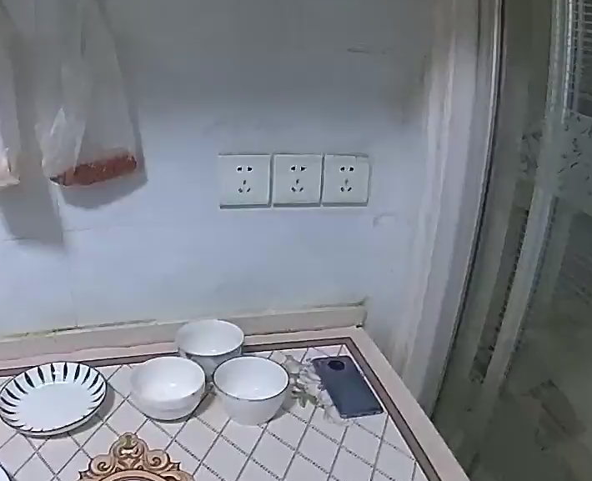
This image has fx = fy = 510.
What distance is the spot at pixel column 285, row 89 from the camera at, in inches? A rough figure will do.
About 34 in
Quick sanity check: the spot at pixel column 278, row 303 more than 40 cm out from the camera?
Yes
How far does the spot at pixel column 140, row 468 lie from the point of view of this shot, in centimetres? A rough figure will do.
About 64 cm
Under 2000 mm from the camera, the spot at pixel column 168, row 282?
Yes
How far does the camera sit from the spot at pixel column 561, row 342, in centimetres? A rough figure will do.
About 68 cm
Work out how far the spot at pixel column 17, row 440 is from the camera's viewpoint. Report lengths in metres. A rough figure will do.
About 0.66 m
